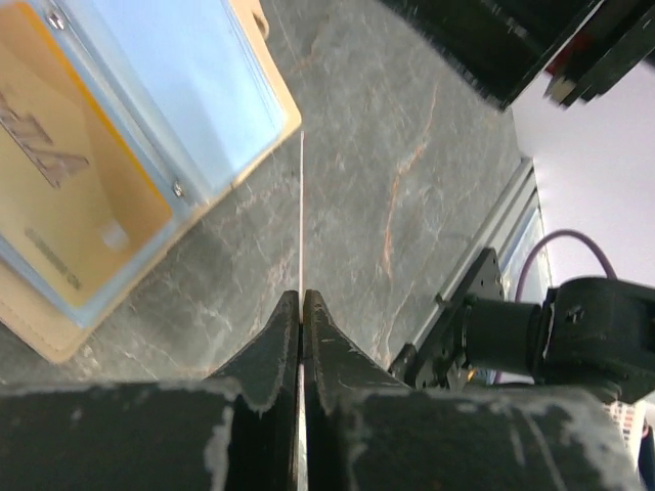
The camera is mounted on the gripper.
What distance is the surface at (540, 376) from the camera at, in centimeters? 33.7 centimeters.
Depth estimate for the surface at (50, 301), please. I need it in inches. 5.4 inches.
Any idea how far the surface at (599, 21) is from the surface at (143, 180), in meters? 0.166 meters.
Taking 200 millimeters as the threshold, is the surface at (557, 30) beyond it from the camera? No.
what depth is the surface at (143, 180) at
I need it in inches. 6.5 inches.
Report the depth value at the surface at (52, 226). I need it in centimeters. 13.8 centimeters.
